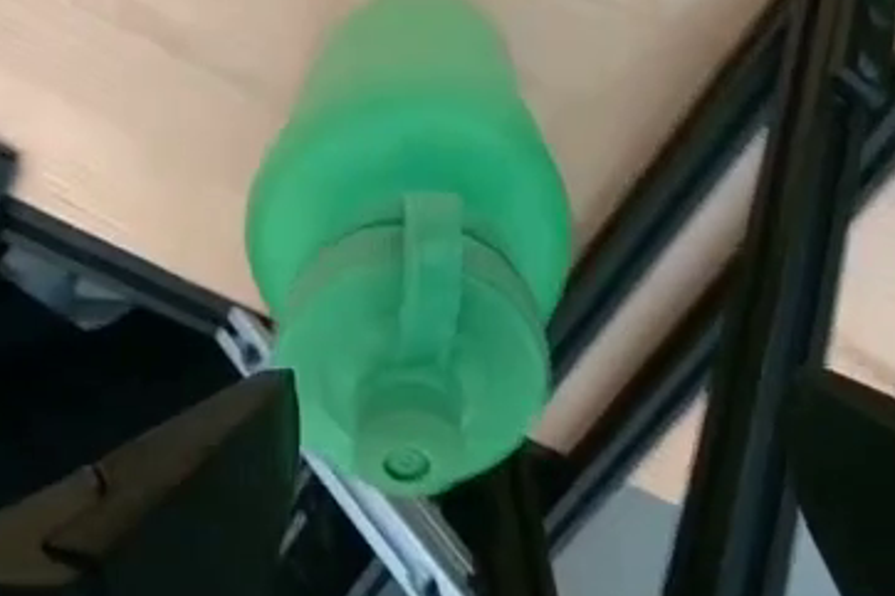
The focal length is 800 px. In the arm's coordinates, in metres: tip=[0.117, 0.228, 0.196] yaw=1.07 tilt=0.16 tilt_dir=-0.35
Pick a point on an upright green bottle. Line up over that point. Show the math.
Upright green bottle: pixel (404, 236)
Spot straight below the gripper: (521, 303)
Gap right in the image ≈ -0.019 m
Gap up in the image ≈ 0.011 m
Image right, in the arm's axes = (cos(yaw), sin(yaw)) = (cos(1.07), sin(1.07)) = (0.480, 0.877)
Image up, in the arm's axes = (-sin(yaw), cos(yaw)) = (-0.877, 0.480)
Move = gap right * image right + gap up * image up = -0.019 * (0.480, 0.877) + 0.011 * (-0.877, 0.480) = (-0.019, -0.011) m
New position = tip + move = (0.117, 0.228) + (-0.019, -0.011) = (0.098, 0.217) m
Distance to move = sqrt((-0.019)^2 + (-0.011)^2) = 0.022 m
Lined up already (within 0.02 m)? 0.022 >= 0.02, so no
